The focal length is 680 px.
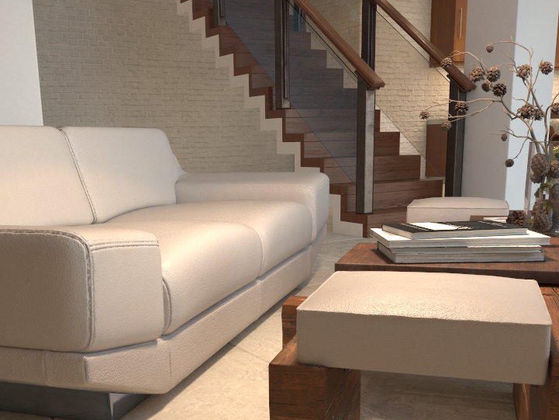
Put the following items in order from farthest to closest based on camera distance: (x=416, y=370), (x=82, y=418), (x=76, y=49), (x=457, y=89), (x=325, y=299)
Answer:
(x=76, y=49) > (x=457, y=89) > (x=82, y=418) > (x=325, y=299) > (x=416, y=370)

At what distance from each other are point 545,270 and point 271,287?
4.05 ft

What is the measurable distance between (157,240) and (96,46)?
8.15m

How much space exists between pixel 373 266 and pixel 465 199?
1.43 metres

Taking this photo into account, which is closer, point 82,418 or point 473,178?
point 82,418

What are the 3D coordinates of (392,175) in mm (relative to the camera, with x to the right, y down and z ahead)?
(904, -267, 5562)

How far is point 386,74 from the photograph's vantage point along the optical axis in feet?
19.5

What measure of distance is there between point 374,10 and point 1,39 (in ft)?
12.1

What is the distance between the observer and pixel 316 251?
10.9 feet

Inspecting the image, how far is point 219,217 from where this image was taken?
2.52 metres

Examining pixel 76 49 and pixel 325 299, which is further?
pixel 76 49

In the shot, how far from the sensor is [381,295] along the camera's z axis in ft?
3.82

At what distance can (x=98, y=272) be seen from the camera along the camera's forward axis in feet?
4.45

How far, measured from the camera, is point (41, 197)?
7.58 ft

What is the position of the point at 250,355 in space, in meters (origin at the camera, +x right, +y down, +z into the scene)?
(-0.09, 0.48, 2.17)

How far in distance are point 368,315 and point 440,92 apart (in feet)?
15.1

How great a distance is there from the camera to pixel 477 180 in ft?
17.2

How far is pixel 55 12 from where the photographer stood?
888 centimetres

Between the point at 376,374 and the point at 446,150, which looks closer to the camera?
the point at 376,374

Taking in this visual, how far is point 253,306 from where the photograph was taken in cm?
238

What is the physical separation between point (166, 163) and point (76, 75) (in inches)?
248

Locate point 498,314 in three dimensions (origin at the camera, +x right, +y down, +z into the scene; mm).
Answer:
(347, 165, 1072)

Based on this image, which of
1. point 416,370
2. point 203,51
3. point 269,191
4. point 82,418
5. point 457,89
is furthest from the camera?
point 203,51
